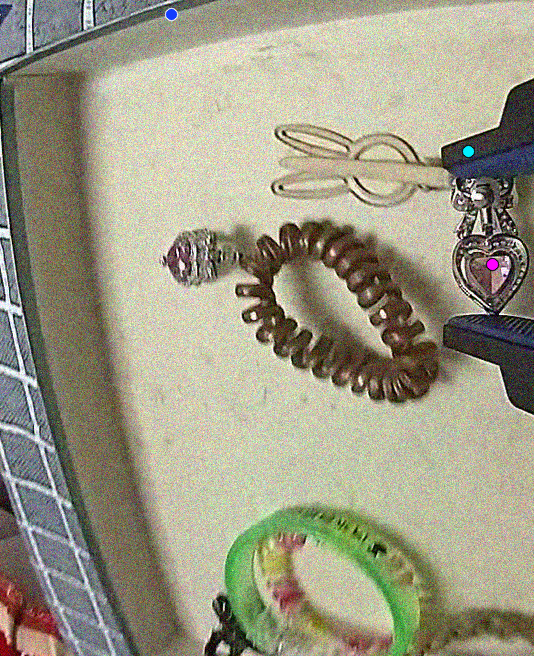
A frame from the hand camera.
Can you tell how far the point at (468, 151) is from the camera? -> About 10.1 centimeters.
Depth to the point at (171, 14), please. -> About 13.0 centimeters.
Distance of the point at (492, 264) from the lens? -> About 12.2 centimeters.
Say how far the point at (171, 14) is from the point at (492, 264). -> About 10.4 centimeters.
